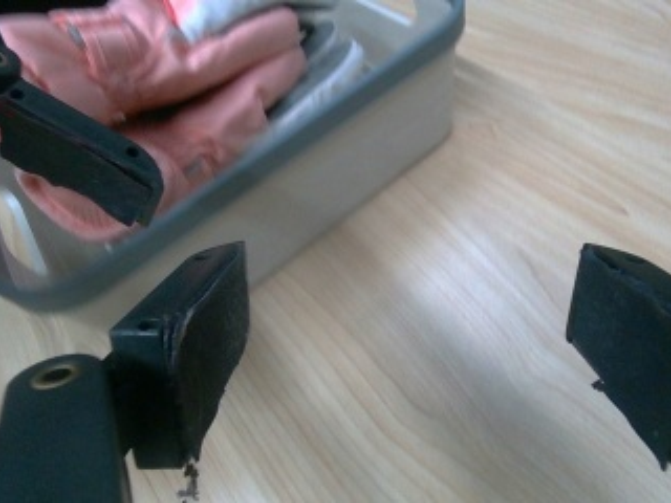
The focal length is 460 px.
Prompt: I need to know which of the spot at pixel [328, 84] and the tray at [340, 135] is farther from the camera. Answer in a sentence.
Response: Of the spot at pixel [328, 84] and the tray at [340, 135], the camera is farther from the spot at pixel [328, 84].

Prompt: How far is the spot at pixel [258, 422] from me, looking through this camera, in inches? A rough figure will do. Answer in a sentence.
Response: The spot at pixel [258, 422] is at a depth of 9 in.

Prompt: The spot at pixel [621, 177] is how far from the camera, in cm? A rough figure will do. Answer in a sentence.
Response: Along the camera's viewing axis, the spot at pixel [621, 177] is 25 cm out.

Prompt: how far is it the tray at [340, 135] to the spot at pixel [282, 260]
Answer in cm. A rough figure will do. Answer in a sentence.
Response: The distance separating the tray at [340, 135] and the spot at pixel [282, 260] is roughly 8 cm.

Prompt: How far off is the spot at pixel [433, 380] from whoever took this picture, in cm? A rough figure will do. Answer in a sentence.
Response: In camera coordinates, the spot at pixel [433, 380] has a depth of 22 cm.

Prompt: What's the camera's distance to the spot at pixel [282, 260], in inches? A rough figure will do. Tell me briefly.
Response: The spot at pixel [282, 260] sits 10 in from the camera.

